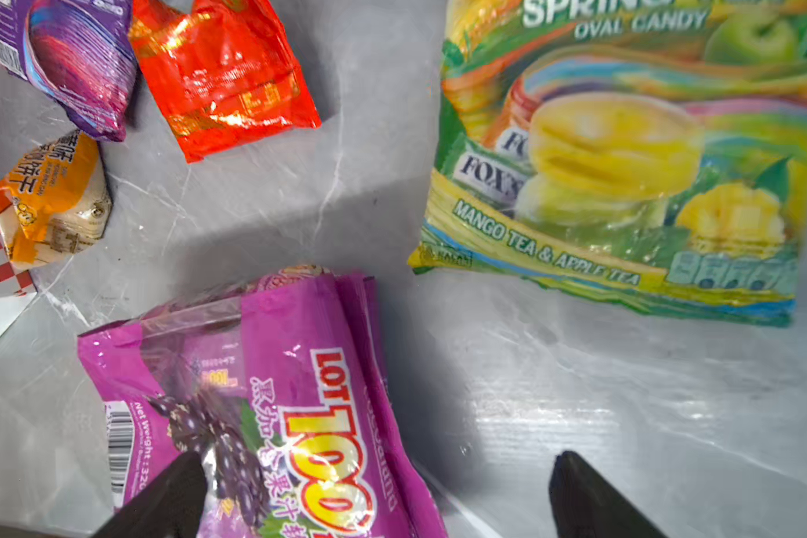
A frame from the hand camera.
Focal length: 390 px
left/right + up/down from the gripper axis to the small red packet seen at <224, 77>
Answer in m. left by 0.070 m / up by 0.072 m
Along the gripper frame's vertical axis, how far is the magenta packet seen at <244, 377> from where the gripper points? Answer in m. down by 0.021 m
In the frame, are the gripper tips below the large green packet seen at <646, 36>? yes
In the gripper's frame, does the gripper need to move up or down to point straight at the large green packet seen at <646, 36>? up
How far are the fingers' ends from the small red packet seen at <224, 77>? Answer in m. approx. 0.172 m
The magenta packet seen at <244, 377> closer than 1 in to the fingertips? no
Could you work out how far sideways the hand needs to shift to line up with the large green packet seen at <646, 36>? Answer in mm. right by 88 mm
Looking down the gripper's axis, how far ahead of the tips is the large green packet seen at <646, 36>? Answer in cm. approx. 7.7 cm
